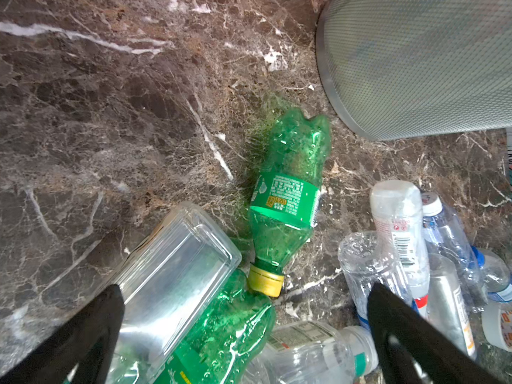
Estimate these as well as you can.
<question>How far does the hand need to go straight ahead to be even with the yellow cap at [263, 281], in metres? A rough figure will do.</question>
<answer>Around 0.08 metres forward.</answer>
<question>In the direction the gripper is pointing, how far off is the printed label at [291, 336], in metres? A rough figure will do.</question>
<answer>0.07 metres along the approach axis.</answer>
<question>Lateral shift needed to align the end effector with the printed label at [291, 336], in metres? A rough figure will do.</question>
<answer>From here, 0.05 metres to the right.</answer>
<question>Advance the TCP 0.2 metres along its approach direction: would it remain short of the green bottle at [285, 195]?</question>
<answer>Nope.</answer>
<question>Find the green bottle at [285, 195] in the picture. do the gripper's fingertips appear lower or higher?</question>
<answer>In the picture, the gripper's fingertips appear lower than the green bottle at [285, 195].</answer>
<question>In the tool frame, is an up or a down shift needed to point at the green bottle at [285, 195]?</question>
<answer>You'd move down.</answer>
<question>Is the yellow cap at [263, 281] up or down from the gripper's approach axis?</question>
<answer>The gripper should go down.</answer>
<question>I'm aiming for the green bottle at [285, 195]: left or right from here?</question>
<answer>My answer: right.</answer>
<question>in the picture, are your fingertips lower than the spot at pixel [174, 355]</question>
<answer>Nope.</answer>
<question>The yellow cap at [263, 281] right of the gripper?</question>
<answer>Yep.</answer>
